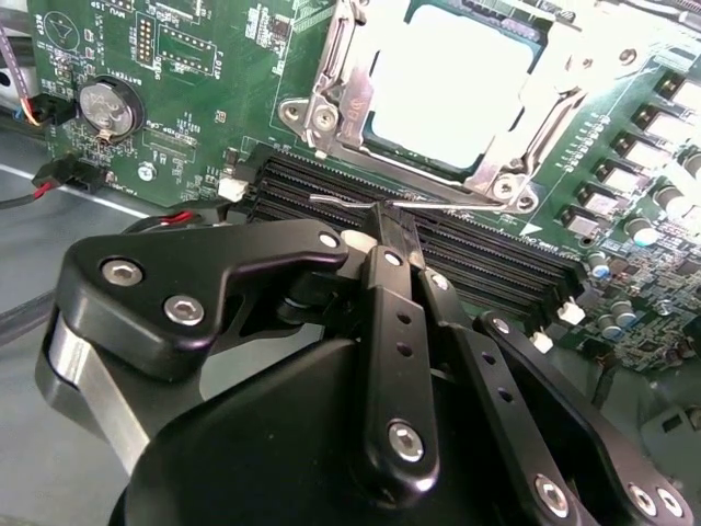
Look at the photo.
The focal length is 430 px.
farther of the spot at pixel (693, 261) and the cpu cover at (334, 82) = the spot at pixel (693, 261)
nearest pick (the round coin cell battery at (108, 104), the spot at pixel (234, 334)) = the spot at pixel (234, 334)
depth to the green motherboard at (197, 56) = 15.0 centimeters
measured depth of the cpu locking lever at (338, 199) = 17.1 centimeters
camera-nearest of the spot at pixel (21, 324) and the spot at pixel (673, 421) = the spot at pixel (21, 324)
